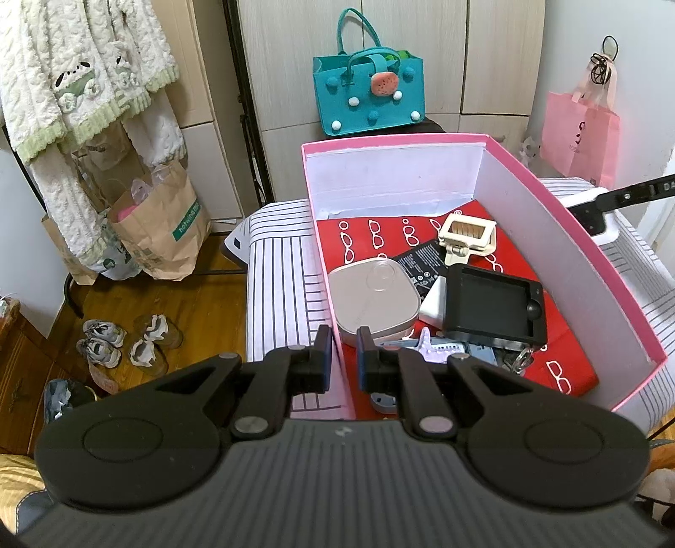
Is it the case that the point at (210,289) is closer to the camera than the point at (584,350)? Reply YES or NO. -> NO
Which has more distance from the camera: the point at (460,128) or the point at (325,193)? -> point at (460,128)
In this image, is the point at (152,232) over 40cm away from the camera? Reply YES or NO. -> YES
Tell me the distance between the point at (460,128) and the point at (210,289). Give it in centimetres. -> 116.3
Depth reading at the point at (528,326) in centimetres? -> 21.1
